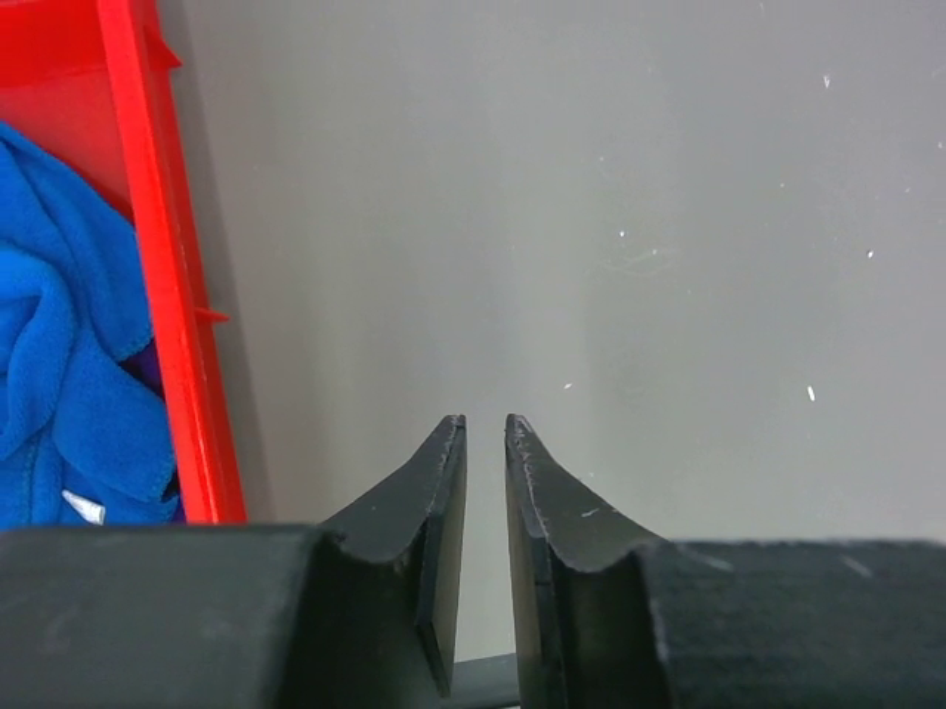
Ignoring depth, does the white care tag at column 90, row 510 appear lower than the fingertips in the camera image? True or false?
true
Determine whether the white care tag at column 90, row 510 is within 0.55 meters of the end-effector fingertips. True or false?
true
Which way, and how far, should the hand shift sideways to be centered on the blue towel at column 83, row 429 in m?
left 0.180
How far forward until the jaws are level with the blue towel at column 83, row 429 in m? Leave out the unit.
0.057
